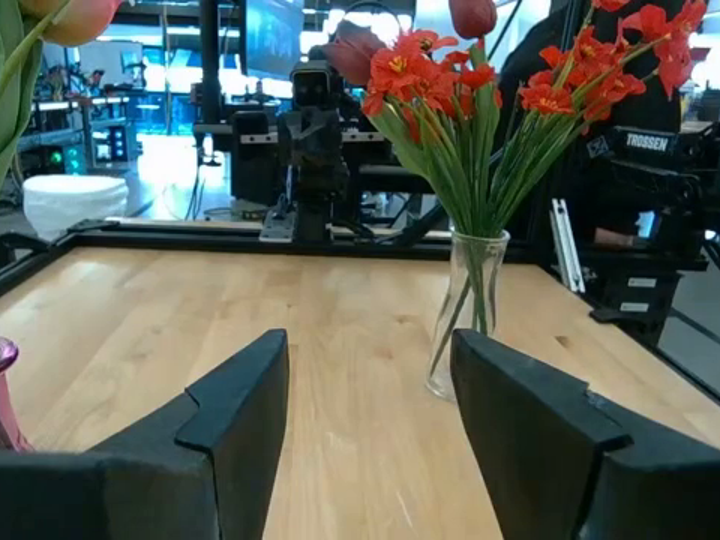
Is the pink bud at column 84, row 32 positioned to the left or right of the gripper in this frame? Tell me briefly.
From what I can see, left.
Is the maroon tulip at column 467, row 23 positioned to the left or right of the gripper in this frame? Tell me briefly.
From what I can see, right.
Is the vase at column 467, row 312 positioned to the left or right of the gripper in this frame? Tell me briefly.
From what I can see, right.
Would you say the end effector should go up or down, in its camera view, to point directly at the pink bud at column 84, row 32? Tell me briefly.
Up, as the camera sees it.
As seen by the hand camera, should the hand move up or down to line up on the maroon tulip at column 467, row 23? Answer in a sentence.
That's a move up.
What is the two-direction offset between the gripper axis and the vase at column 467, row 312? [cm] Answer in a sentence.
Move 10.7 centimetres right and 11.5 centimetres down.
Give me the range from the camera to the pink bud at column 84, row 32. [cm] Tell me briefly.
Around 18.9 centimetres.
